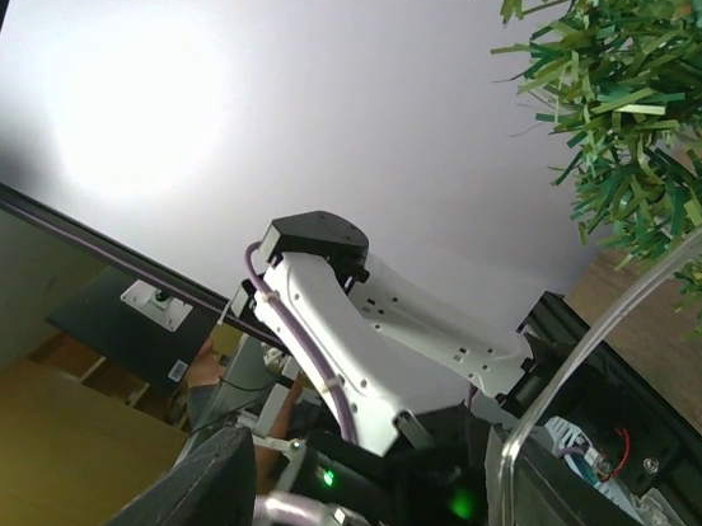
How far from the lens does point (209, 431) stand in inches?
35.04

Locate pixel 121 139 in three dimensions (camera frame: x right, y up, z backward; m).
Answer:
(-0.351, 0.189, -0.768)

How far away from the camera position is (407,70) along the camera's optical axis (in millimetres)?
732

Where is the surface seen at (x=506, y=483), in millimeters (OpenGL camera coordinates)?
(27, -38, -84)

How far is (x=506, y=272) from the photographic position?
82.1cm

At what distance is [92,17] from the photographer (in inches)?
28.27

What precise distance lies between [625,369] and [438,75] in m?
0.475

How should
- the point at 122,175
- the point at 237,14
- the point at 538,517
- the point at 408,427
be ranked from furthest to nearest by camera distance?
the point at 122,175, the point at 237,14, the point at 408,427, the point at 538,517

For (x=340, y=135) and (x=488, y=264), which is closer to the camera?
(x=340, y=135)

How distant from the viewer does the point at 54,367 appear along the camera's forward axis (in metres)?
3.603

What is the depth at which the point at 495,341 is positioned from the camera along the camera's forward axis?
1.594 ft

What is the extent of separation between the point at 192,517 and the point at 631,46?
0.141 m

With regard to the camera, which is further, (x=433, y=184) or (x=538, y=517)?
(x=433, y=184)

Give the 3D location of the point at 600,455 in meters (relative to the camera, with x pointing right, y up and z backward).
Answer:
(0.273, -0.210, -0.525)

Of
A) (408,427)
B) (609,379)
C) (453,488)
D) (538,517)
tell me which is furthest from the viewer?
(609,379)

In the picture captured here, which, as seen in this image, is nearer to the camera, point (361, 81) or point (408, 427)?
point (408, 427)

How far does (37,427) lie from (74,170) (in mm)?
3095

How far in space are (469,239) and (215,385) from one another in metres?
0.585

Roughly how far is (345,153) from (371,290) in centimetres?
35.5

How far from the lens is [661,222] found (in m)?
0.139

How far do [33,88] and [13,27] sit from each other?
82 mm

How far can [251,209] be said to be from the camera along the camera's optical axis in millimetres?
796

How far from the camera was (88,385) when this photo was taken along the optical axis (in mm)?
3622
